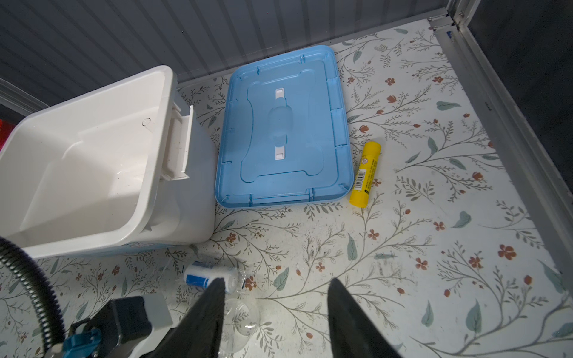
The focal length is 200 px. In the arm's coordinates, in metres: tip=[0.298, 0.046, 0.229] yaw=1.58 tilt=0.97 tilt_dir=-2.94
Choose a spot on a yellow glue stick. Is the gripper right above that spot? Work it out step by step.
Yellow glue stick: pixel (369, 160)
Where the gripper would land: (316, 286)
Offset right in the image ≈ 0.098 m
Offset up in the image ≈ 0.157 m
Image right, in the arm's axes = (cos(yaw), sin(yaw)) = (cos(1.58), sin(1.58)) = (-0.009, 1.000)
Image up, in the arm's axes = (-sin(yaw), cos(yaw)) = (-1.000, -0.009)
Move = offset right × image right + offset up × image up = 0.098 × (-0.009, 1.000) + 0.157 × (-1.000, -0.009) = (-0.158, 0.097) m
Goal = tip + move = (0.298, 0.046) + (-0.158, 0.097) = (0.140, 0.143) m
Distance to move = √((-0.158)² + 0.097²) = 0.185 m
Lined up (within 0.02 m)? 0.185 ≥ 0.02, so no
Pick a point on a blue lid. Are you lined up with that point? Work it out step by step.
Blue lid: pixel (285, 159)
Where the gripper would land: (316, 286)
Offset right in the image ≈ -0.035 m
Offset up in the image ≈ 0.193 m
Image right, in the arm's axes = (cos(yaw), sin(yaw)) = (cos(1.58), sin(1.58)) = (-0.009, 1.000)
Image up, in the arm's axes = (-sin(yaw), cos(yaw)) = (-1.000, -0.009)
Move = offset right × image right + offset up × image up = -0.035 × (-0.009, 1.000) + 0.193 × (-1.000, -0.009) = (-0.193, -0.037) m
Goal = tip + move = (0.298, 0.046) + (-0.193, -0.037) = (0.105, 0.009) m
Distance to move = √((-0.193)² + (-0.037)²) = 0.197 m
Lined up (within 0.02 m)? 0.197 ≥ 0.02, so no
